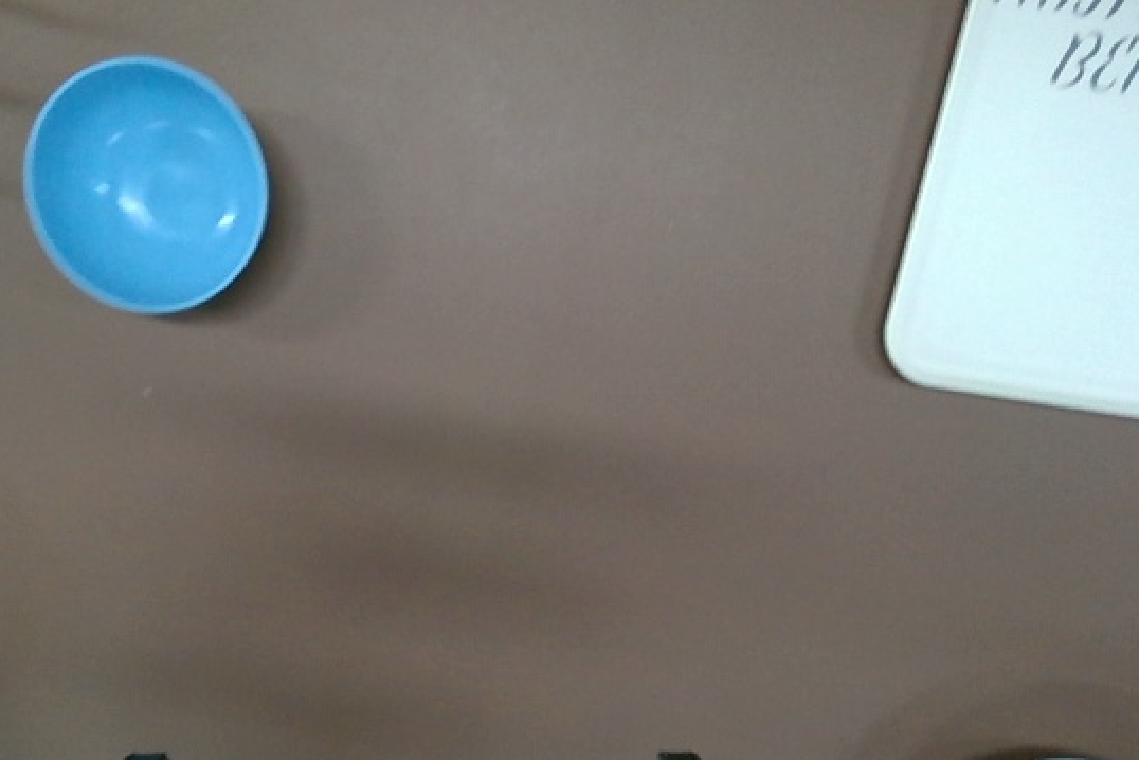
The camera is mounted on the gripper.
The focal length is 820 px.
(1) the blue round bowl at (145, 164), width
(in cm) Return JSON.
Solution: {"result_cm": 13.4}
